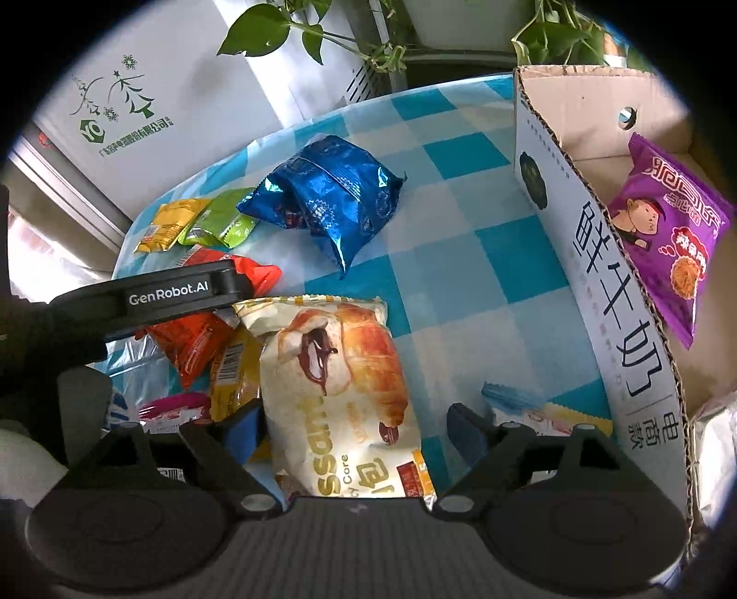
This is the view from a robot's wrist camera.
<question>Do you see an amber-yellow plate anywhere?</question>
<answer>no</answer>
<question>How far does the spot at pixel (359,397) lie from the point of view of this shot?</question>
<answer>approximately 0.12 metres</answer>
<question>Give a pixel on the cardboard box, and its distance along the optical axis in m.</question>
<answer>(613,295), 0.12 metres</answer>
<question>Is a croissant pack visible?</question>
<answer>yes</answer>
<question>Is there a yellow pack in this image?</question>
<answer>yes</answer>
